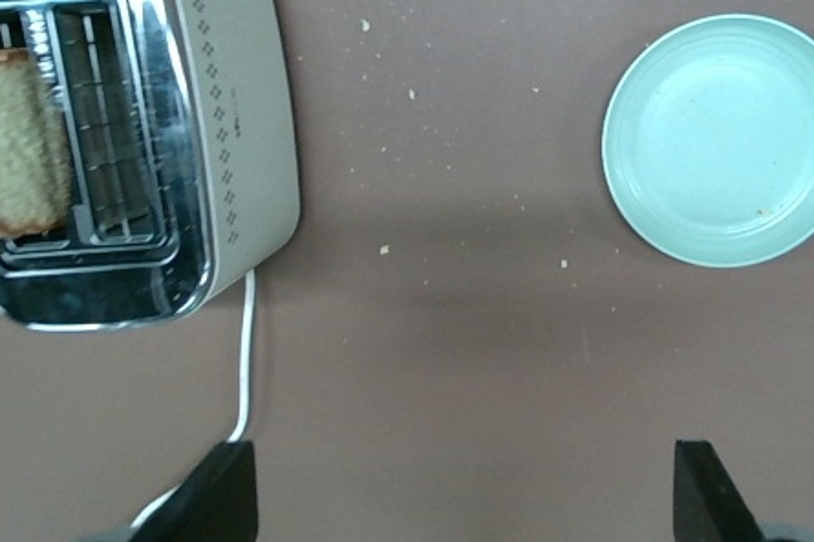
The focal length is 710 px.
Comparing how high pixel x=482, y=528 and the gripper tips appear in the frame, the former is lower.
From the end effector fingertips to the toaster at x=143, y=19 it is 33.8 cm.
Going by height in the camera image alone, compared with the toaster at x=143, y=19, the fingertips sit lower.
